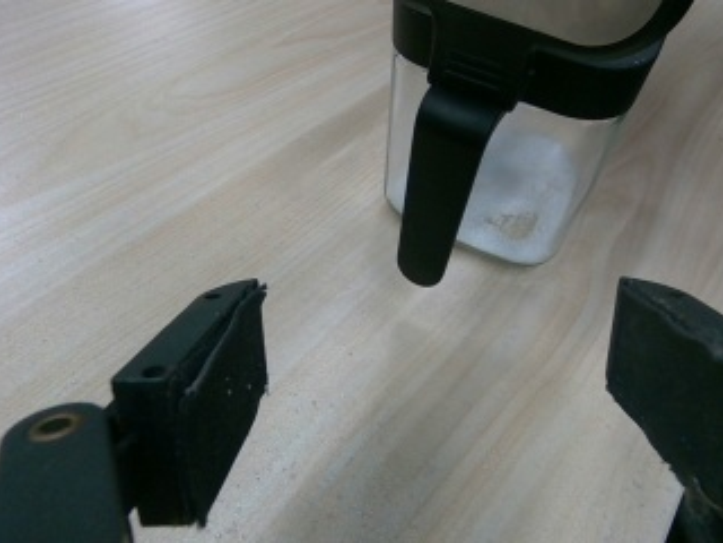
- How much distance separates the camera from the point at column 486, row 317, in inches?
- ~6.6 inches
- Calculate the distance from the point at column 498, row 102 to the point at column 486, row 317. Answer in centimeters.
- ~7.7 centimeters
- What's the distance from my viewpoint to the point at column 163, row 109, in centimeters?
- ~23.5 centimeters
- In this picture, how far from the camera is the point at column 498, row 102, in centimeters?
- ~11.6 centimeters
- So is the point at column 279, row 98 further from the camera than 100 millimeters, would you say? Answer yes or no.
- Yes
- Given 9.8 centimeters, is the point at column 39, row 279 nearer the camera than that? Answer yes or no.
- No
